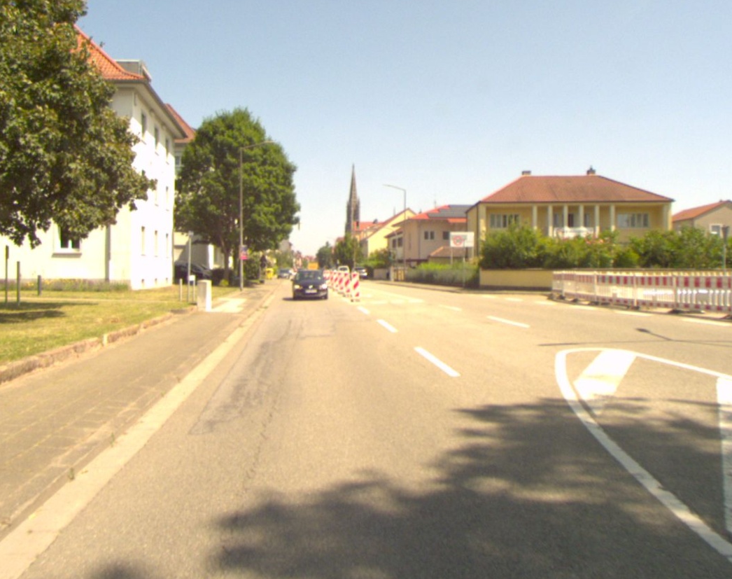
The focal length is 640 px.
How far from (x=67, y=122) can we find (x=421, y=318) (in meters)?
10.8

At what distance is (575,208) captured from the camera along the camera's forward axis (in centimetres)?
5542

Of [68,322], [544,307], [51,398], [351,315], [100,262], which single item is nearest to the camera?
[51,398]

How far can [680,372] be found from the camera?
30.5ft

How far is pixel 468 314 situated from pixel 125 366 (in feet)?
40.8

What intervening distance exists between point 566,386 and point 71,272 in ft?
91.0

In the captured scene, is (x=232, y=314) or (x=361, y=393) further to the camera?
(x=232, y=314)

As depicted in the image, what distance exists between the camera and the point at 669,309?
18289mm

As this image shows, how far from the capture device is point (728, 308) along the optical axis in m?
16.0

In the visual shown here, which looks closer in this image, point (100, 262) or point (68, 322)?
point (68, 322)

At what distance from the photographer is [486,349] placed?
12.1m

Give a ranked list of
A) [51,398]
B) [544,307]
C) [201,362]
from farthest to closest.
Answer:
[544,307] > [201,362] > [51,398]

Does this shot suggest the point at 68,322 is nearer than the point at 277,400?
No

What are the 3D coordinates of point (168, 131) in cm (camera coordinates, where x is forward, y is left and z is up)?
(3885, 1257, 996)

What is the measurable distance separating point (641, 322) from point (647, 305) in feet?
10.7

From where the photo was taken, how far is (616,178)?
56.9 m

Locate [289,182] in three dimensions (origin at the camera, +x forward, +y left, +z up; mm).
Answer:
(45683, 5777, 7816)

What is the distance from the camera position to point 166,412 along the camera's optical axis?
7493mm

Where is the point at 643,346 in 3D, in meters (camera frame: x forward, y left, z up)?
(12.08, -4.97, -1.01)

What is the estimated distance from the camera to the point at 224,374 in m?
10.0

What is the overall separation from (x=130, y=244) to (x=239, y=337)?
58.8 feet

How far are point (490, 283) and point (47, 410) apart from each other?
31.8 metres

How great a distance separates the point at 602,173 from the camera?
190ft
